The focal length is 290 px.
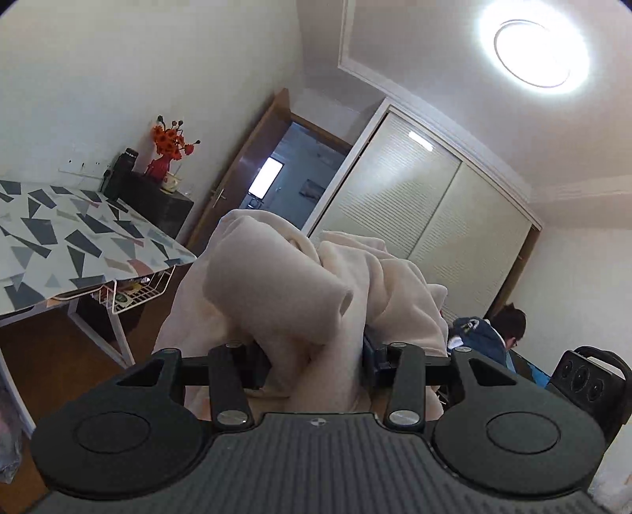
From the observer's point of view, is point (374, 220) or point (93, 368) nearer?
point (93, 368)

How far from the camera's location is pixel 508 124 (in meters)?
1.619

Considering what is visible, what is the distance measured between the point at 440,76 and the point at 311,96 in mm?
1305

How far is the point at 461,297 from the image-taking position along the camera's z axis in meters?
2.200

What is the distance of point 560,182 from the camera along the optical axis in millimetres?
1688

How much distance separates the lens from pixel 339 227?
216.3 cm

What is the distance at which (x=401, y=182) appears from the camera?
214.3 centimetres

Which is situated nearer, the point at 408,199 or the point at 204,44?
the point at 204,44

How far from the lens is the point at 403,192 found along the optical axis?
214.8 centimetres

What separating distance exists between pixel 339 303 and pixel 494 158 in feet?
8.644

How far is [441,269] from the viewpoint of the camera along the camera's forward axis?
86.00 inches

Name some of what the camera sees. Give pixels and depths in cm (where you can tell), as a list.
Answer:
- open doorway (273, 178): 286.4 cm
- wire basket (138, 293)
- sliding wardrobe (427, 222): 216.4 cm
- seated person (498, 332): 117.9 cm
- cream fleece garment (300, 293): 10.5 cm

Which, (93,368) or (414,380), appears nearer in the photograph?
(414,380)

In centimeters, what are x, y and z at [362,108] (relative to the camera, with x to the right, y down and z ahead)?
(42.7, -140.8, 244.7)

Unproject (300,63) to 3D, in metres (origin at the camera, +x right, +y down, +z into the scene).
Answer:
(-0.138, -1.662, 2.071)

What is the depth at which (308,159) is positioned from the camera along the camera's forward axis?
9.240 ft

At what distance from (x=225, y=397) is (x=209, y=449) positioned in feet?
0.068

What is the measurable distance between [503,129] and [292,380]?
235.1 centimetres
